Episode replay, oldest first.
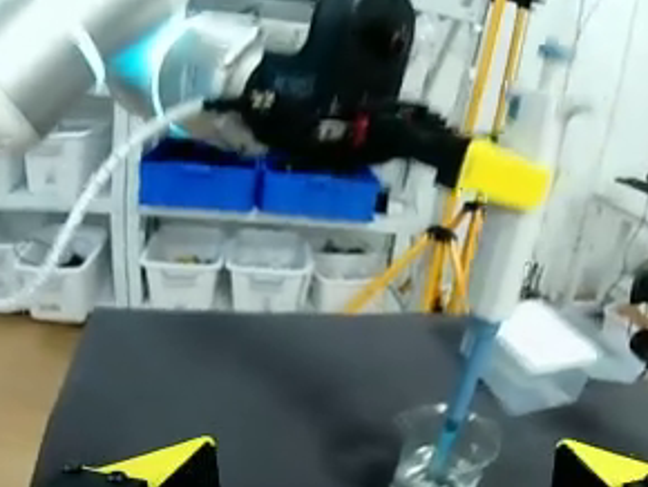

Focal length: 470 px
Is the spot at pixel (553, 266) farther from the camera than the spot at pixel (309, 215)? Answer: Yep
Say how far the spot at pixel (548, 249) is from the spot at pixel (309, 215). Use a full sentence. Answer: Going straight from the spot at pixel (548, 249) to the spot at pixel (309, 215) covers 1.67m.
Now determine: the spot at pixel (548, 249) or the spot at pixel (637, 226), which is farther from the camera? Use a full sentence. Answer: Seen from the camera, of the spot at pixel (548, 249) and the spot at pixel (637, 226) the further one is the spot at pixel (548, 249).
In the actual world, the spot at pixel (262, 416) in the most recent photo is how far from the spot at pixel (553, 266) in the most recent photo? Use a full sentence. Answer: The 3D distance between the spot at pixel (262, 416) in the most recent photo and the spot at pixel (553, 266) in the most recent photo comes to 2.68m.
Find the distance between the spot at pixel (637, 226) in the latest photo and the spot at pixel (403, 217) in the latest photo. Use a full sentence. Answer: Taking depth into account, the spot at pixel (637, 226) in the latest photo and the spot at pixel (403, 217) in the latest photo are 1.22m apart.
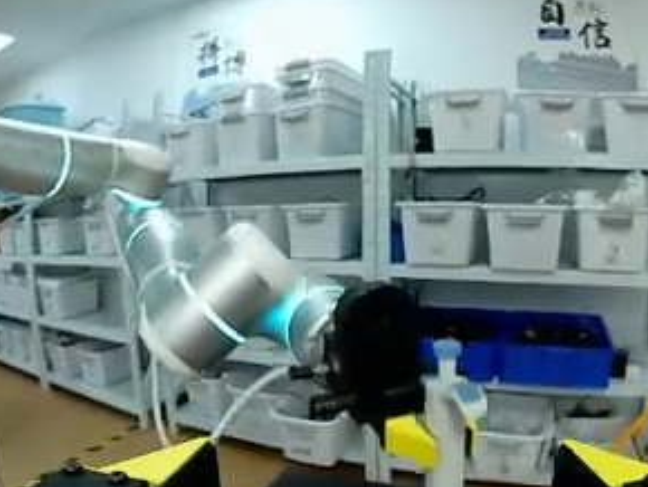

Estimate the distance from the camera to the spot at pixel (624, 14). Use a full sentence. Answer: The camera is separated from the spot at pixel (624, 14) by 1.76m.
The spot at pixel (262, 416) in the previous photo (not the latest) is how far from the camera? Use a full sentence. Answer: From where the picture was taken, the spot at pixel (262, 416) in the previous photo (not the latest) is about 0.39m away.
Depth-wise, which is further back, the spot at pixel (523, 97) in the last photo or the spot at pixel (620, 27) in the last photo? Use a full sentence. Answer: Of the spot at pixel (523, 97) in the last photo and the spot at pixel (620, 27) in the last photo, the more distant from the viewpoint is the spot at pixel (620, 27) in the last photo.
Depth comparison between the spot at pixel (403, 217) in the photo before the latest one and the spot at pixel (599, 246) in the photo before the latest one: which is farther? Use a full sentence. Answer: Looking at the spot at pixel (403, 217) in the photo before the latest one and the spot at pixel (599, 246) in the photo before the latest one, the one further back is the spot at pixel (599, 246) in the photo before the latest one.
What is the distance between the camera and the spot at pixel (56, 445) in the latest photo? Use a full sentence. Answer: From where the picture was taken, the spot at pixel (56, 445) in the latest photo is about 2.13m away.
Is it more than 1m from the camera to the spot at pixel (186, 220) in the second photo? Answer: Yep
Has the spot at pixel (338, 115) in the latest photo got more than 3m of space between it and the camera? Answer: Nope
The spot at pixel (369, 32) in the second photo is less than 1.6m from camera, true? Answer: Nope
